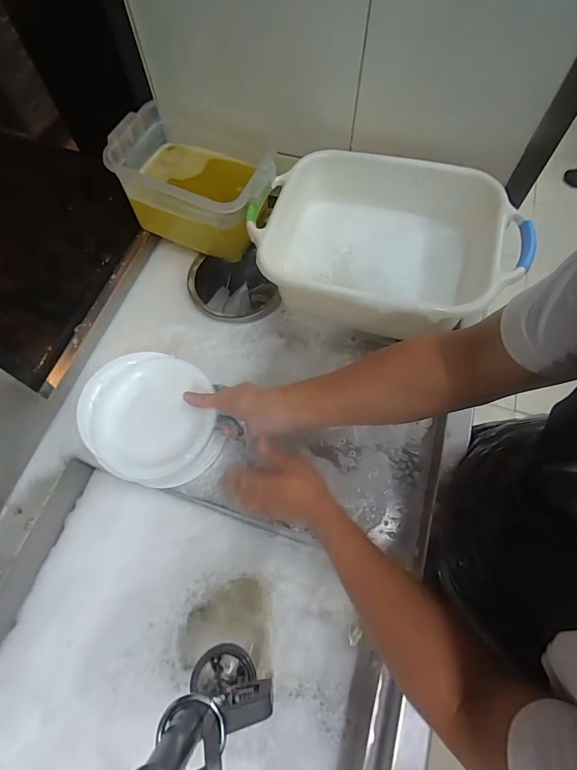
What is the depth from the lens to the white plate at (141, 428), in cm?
60.5
